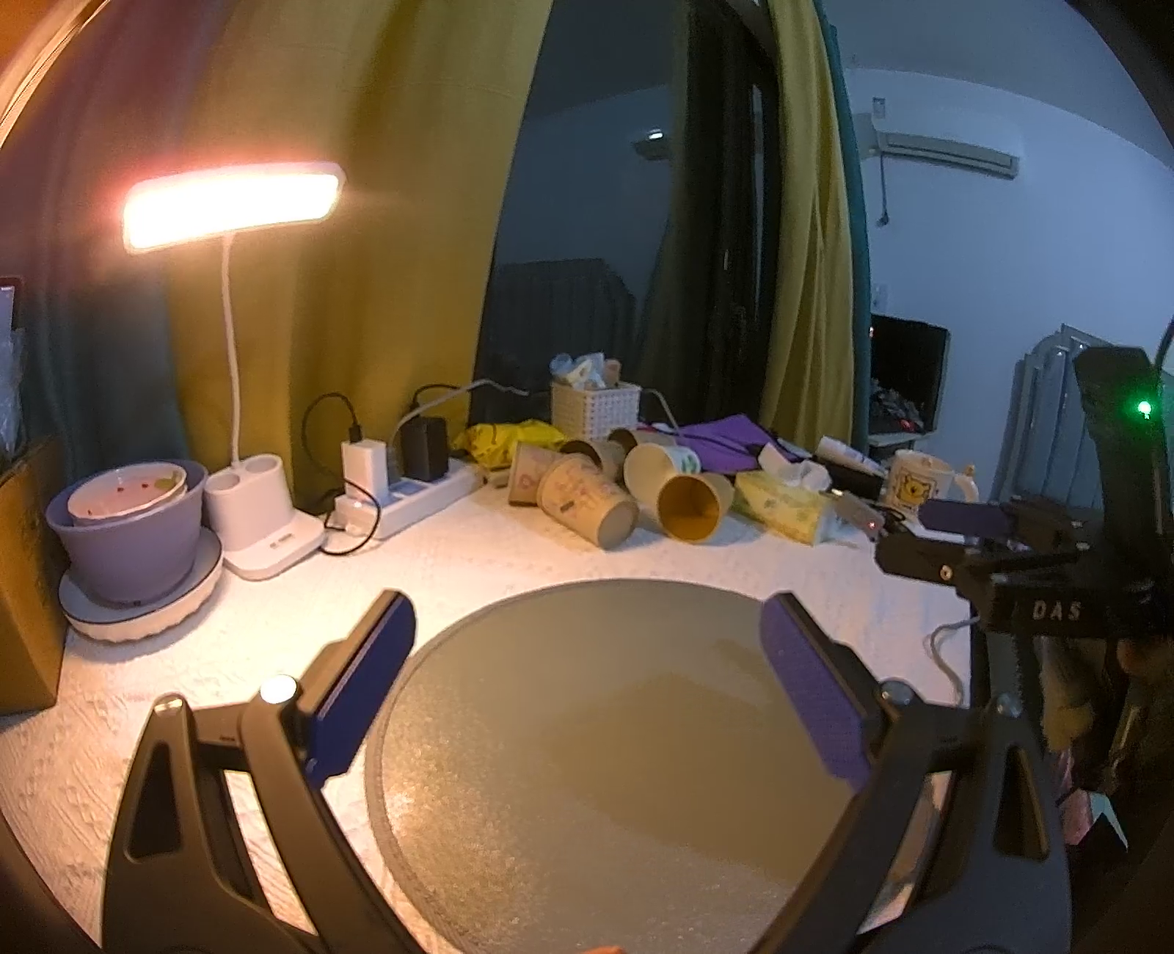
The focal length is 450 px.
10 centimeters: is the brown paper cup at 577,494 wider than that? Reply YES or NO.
NO
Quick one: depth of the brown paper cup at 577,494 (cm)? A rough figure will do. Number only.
42
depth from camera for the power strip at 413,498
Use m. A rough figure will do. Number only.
0.44
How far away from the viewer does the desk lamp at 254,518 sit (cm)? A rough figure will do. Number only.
33
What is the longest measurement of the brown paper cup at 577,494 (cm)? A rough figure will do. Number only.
10
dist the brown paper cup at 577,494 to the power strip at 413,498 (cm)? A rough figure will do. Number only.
17
